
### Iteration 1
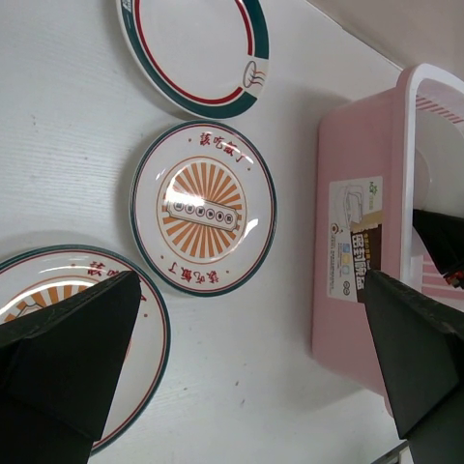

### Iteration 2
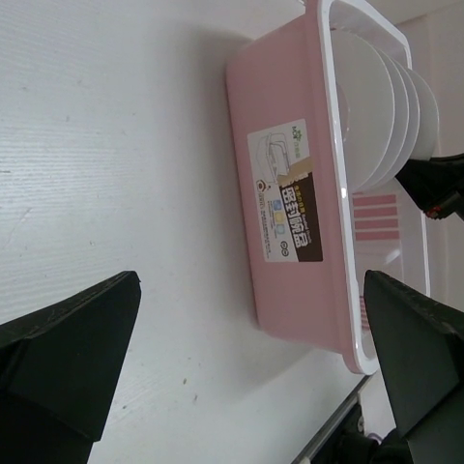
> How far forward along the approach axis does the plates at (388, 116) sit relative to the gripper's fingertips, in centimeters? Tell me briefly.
23.9 cm ahead.
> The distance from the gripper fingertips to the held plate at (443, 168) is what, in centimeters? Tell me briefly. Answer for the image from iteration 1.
Close to 34.7 cm.
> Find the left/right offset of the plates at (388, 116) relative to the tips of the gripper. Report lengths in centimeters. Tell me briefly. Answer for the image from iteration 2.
12.8 cm right, approximately.
